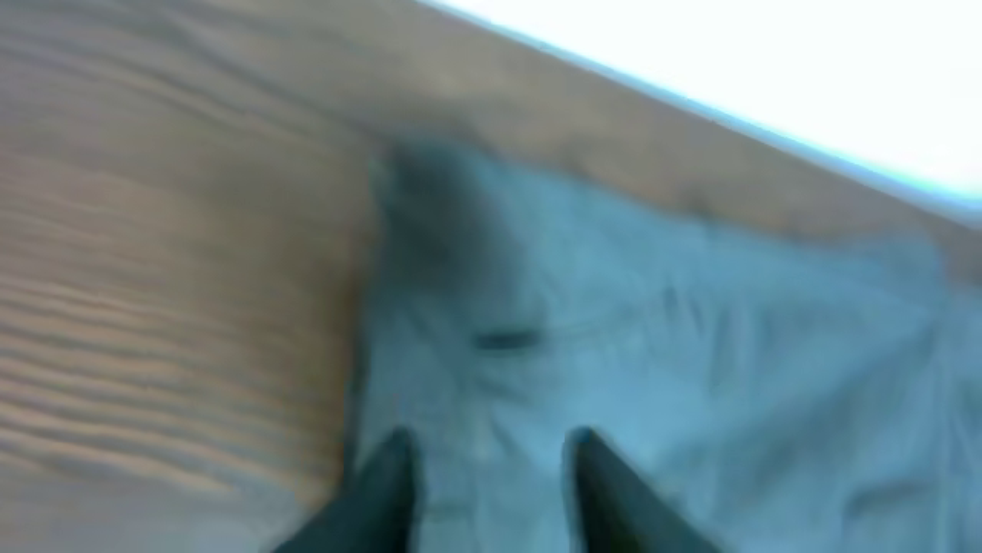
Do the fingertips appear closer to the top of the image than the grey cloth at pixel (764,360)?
No.
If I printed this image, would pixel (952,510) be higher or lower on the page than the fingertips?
Lower.
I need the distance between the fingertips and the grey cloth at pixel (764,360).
341 mm.
